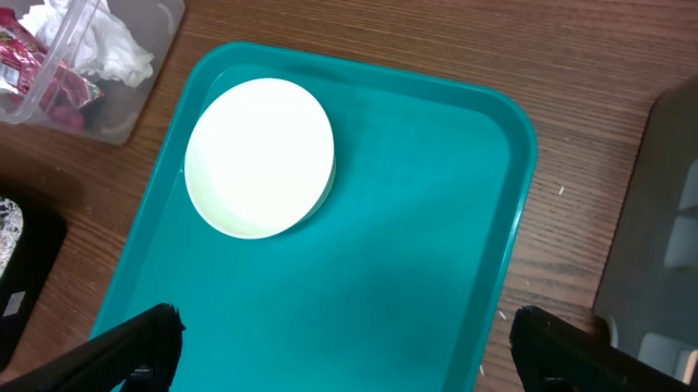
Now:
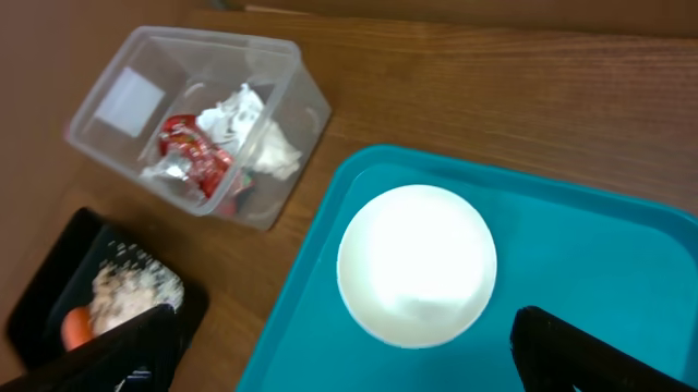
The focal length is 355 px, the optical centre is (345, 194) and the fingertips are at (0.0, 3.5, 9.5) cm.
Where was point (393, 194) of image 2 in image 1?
[237, 90]
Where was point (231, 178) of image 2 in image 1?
[43, 78]
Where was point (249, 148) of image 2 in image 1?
[75, 47]
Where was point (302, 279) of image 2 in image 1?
[162, 191]
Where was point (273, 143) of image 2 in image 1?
[119, 45]
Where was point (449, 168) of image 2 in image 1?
[306, 64]
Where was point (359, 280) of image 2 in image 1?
[203, 182]
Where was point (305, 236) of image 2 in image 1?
[161, 146]
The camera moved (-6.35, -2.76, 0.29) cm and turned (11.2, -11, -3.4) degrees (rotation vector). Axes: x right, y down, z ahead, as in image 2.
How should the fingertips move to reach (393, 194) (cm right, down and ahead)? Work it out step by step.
Match in image 1: (237, 90)
Lens distortion: small
Without the rotation = (237, 90) rotated by (-11.2, 11, 3.4) degrees = (315, 161)
Parallax in x = 315 - 393 = -78 px
Pixels from centre = 315 - 345 = -30 px
Depth = (focal length · move right - pixels from centre · move ahead) / parallax = (355 · (-6.35) - (-30) · 0.29) / (-78) = (-2254.25 - (-8.7)) / (-78) = -2245.55 / (-78) = 28.8 cm
Right of the camera = (x - centre x) · depth / focal length = (393 - 345) · 28.8 / 355 = 3.9 cm
Down from the camera = (y - centre y) · depth / focal length = (194 - 194) · 28.8 / 355 = 0.0 cm
Offset = (right, down, depth) - fingertips = (3.9, 0.0, 28.8) - (0.0, 3.5, 9.5) = (3.9, -3.5, 19.3) cm
Would the fingertips close on that exact spot? no
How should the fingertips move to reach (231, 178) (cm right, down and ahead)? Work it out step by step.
Match in image 1: (43, 78)
Lens distortion: small
Without the rotation = (43, 78) rotated by (-11.2, 11, 3.4) degrees = (159, 148)
Parallax in x = 159 - 231 = -72 px
Pixels from centre = 159 - 345 = -186 px
Depth = (focal length · move right - pixels from centre · move ahead) / parallax = (355 · (-6.35) - (-186) · 0.29) / (-72) = (-2254.25 - (-53.94)) / (-72) = -2200.31 / (-72) = 30.6 cm
Right of the camera = (x - centre x) · depth / focal length = (231 - 345) · 30.6 / 355 = -9.8 cm
Down from the camera = (y - centre y) · depth / focal length = (178 - 194) · 30.6 / 355 = -1.4 cm
Offset = (right, down, depth) - fingertips = (-9.8, -1.4, 30.6) - (0.0, 3.5, 9.5) = (-9.8, -4.9, 21.1) cm
Would the fingertips close on that exact spot? no
